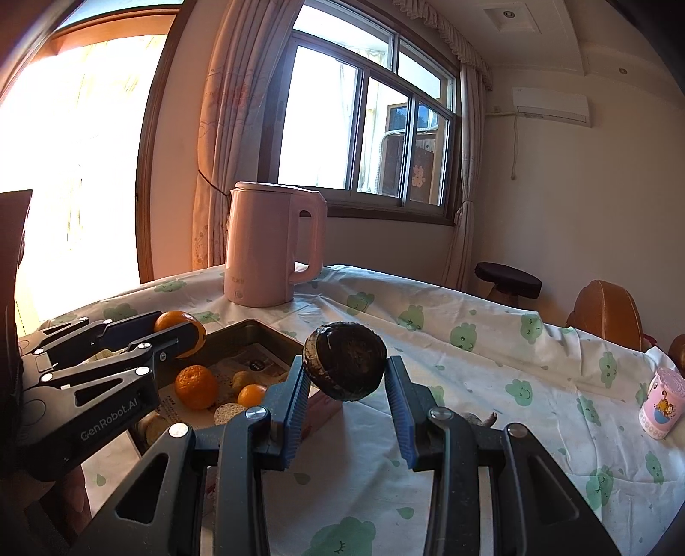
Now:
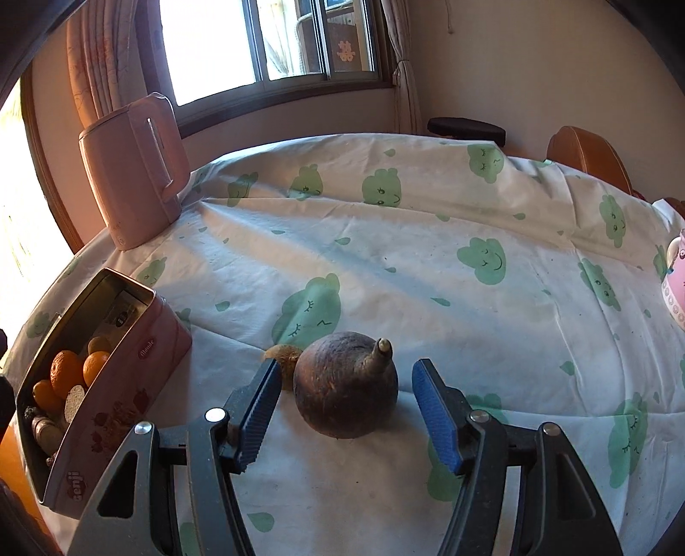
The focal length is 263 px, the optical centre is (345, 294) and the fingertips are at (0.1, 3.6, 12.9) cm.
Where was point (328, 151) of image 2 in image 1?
[431, 298]
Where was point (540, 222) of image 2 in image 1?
[557, 372]
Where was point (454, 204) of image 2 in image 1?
[507, 356]
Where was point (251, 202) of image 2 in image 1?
[370, 317]
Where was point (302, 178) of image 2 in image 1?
[409, 313]
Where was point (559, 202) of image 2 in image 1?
[572, 359]
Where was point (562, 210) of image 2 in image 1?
[573, 364]
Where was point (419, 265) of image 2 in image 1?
[484, 391]
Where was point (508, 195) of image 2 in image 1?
[541, 353]
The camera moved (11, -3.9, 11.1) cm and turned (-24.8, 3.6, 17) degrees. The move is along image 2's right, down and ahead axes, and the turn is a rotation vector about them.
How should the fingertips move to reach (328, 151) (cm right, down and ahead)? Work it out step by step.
Same point in image 1: (431, 298)
Lens distortion: too large to triangulate
Depth by eye ≈ 28.5 cm
Right of the camera ≈ -2.1 cm
Down from the camera ≈ -17.4 cm
Offset = (right, down, depth) - fingertips = (-2.1, -17.4, 28.5) - (0.1, 3.6, 12.9) = (-2.2, -21.0, 15.6) cm
Would the fingertips close on that exact spot? no
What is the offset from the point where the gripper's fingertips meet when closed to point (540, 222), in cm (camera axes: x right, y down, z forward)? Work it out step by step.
Same point in image 1: (557, 372)
Lens distortion: too large to triangulate
Depth by eye ≈ 20.6 cm
Right of the camera ≈ 19.8 cm
Down from the camera ≈ -7.4 cm
Offset = (right, down, depth) - fingertips = (19.8, -7.4, 20.6) - (0.1, 3.6, 12.9) = (19.7, -11.0, 7.7) cm
Would the fingertips close on that exact spot? no
